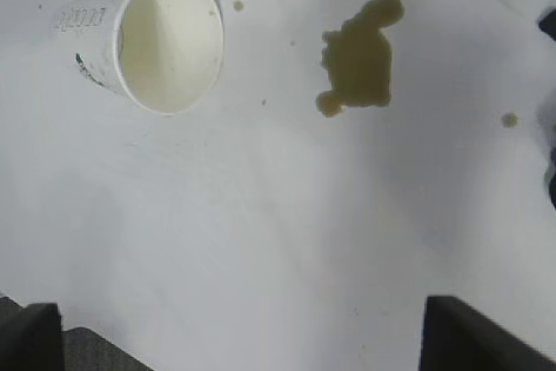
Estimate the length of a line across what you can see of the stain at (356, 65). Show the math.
Real size ≈ 5.7 cm
Edges: (350, 106), (366, 3)
Apparent size = √((366 − 350)² + (106 − 3)²) = 104 px
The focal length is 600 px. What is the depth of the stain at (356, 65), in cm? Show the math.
Depth = focal length × real size / apparent size = 600 × 5.7 / 104 = 32.9 cm
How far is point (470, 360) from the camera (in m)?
0.10
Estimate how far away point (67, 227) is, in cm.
53.4
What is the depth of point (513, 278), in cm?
29.8
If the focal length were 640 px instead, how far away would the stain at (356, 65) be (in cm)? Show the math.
Depth = focal length × real size / apparent size = 640 × 5.7 / 104 = 35.1 cm
